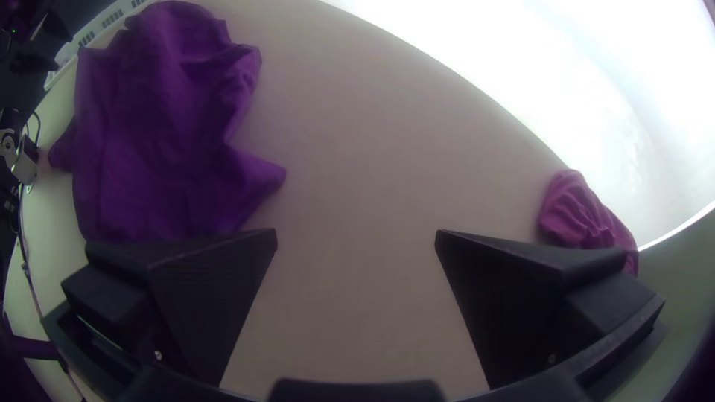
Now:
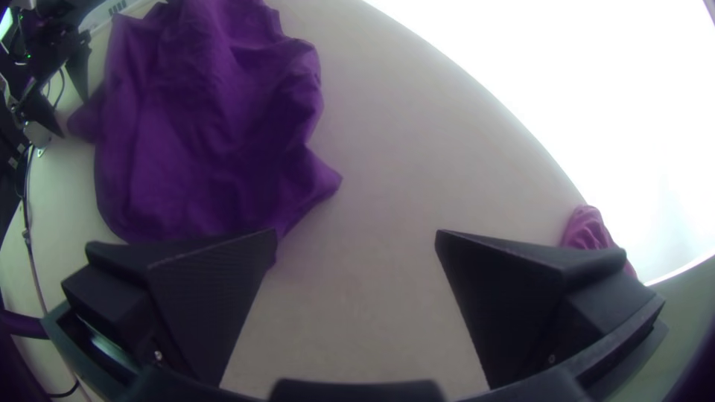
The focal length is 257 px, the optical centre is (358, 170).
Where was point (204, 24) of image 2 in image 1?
[154, 46]
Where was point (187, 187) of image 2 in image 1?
[148, 199]
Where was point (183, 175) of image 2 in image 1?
[144, 188]
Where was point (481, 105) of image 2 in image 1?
[437, 80]
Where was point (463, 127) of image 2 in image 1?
[416, 104]
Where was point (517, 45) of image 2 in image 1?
[476, 16]
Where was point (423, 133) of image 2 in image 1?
[371, 116]
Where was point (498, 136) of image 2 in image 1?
[458, 109]
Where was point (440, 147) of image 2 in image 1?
[391, 127]
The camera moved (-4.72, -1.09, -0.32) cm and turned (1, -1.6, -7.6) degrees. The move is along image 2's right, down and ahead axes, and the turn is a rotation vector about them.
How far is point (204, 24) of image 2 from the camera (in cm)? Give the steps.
Same point in image 1: (154, 46)
Lens distortion: too large to triangulate
Depth ~ 25.0 cm
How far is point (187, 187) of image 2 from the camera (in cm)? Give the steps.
Same point in image 1: (148, 199)
Lens distortion: too large to triangulate
Depth ~ 19.7 cm
